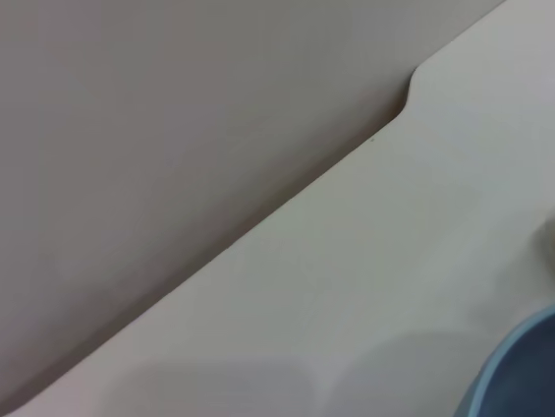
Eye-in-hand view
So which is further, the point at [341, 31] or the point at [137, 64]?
point at [341, 31]
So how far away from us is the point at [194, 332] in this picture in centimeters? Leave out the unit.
33.1
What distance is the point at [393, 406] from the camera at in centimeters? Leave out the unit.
30.2
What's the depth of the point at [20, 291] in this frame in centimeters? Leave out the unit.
29.9
